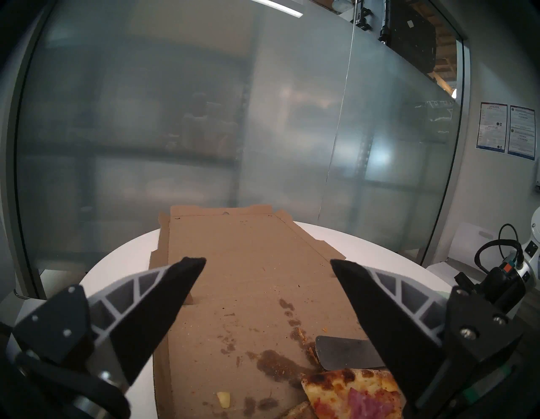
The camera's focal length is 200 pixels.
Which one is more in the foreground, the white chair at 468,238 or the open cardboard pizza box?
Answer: the open cardboard pizza box
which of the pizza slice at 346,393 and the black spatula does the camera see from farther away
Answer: the black spatula
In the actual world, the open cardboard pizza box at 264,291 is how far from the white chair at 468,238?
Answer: 183.7 centimeters
